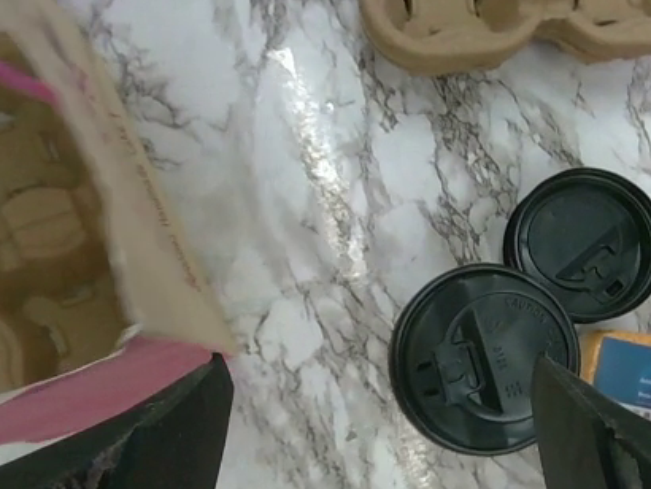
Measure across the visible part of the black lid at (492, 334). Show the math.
Physical span ≈ 8.6 cm
Endpoints: (428, 437), (528, 279)
Span in the image = sqrt((528 - 428)^2 + (437 - 279)^2) = 187 px
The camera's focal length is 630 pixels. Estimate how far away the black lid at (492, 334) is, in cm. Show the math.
Depth = focal length * physical span / span in the image = 630 * 8.6 / 187 = 29.0 cm
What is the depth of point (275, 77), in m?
0.400
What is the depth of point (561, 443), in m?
0.124
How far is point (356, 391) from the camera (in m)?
0.394
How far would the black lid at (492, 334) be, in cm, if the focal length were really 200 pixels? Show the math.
Depth = focal length * physical span / span in the image = 200 * 8.6 / 187 = 9.2 cm
